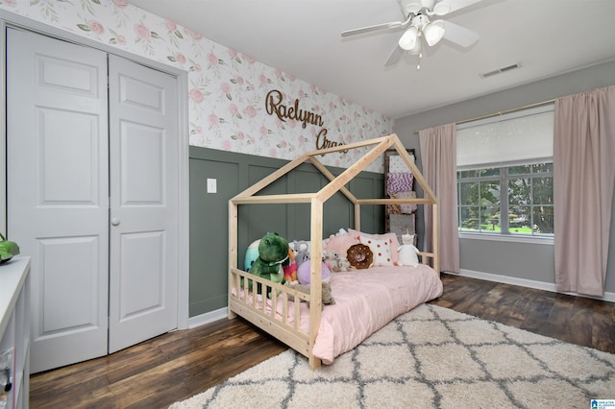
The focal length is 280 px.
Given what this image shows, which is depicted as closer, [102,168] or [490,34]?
[102,168]

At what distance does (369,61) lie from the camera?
2662 mm

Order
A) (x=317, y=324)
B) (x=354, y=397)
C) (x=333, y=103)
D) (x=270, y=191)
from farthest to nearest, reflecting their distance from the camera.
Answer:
(x=333, y=103) → (x=270, y=191) → (x=317, y=324) → (x=354, y=397)

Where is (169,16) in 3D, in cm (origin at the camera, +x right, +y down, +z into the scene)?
(-101, -138, 203)

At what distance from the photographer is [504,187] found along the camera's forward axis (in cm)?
346

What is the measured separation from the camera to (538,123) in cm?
313

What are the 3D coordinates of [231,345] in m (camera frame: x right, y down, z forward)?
(-0.53, 0.98, 1.91)

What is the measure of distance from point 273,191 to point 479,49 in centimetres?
227

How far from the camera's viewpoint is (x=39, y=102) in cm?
160

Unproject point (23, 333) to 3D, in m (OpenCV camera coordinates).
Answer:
(-1.03, 0.47, 1.00)

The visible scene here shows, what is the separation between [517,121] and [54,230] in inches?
176

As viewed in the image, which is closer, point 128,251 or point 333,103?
point 128,251

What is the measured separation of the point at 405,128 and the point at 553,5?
2.38 meters

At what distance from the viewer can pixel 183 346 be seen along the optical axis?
1909mm

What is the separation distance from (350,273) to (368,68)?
205 centimetres

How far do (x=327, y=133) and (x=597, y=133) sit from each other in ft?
8.84

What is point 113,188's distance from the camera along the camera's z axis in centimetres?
185

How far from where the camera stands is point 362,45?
7.83ft

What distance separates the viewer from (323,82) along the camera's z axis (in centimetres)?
310

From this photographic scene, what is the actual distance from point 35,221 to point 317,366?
72.8 inches

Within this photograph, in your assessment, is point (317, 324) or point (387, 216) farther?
point (387, 216)

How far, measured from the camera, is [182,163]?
2148 millimetres

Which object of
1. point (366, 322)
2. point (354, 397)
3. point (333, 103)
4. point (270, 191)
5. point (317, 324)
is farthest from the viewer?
point (333, 103)
